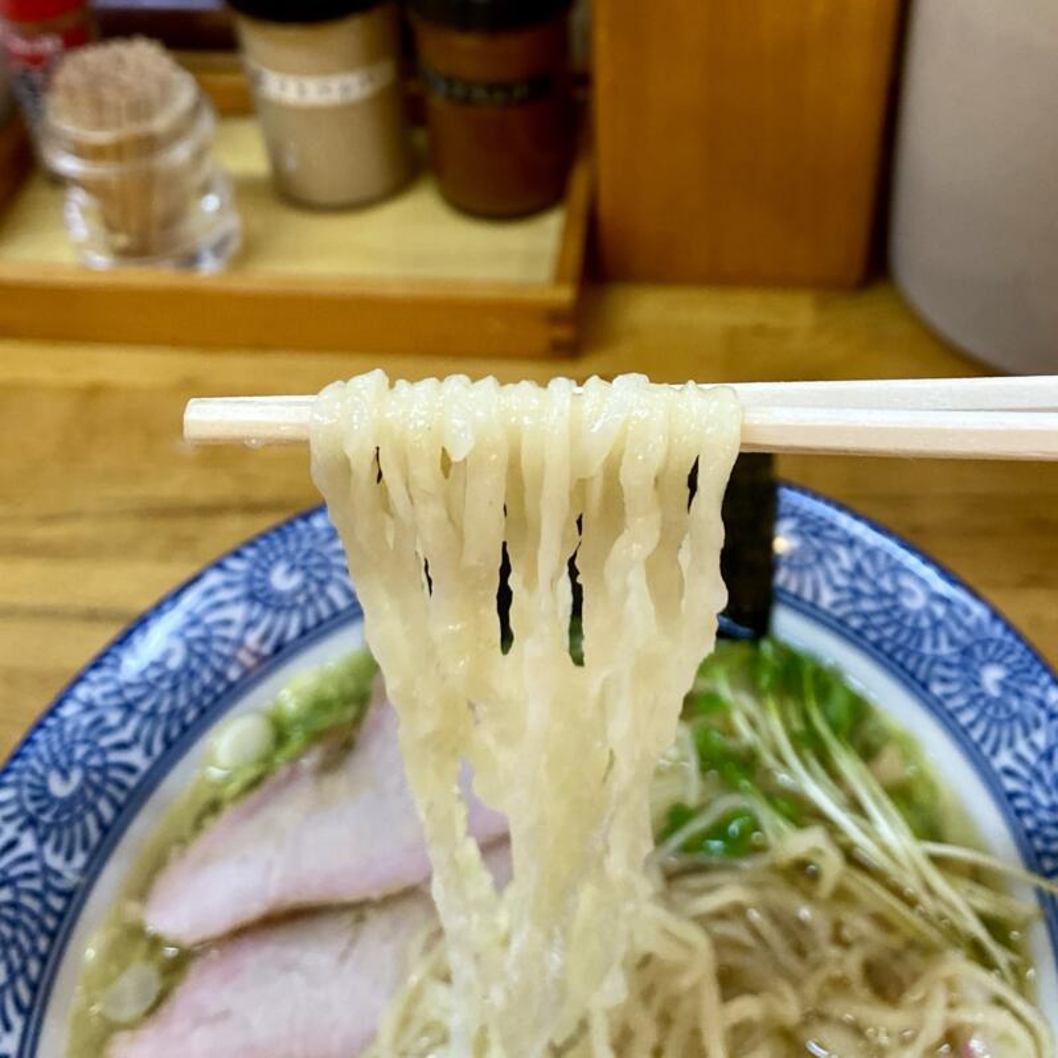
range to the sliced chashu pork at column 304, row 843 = 16.4in.
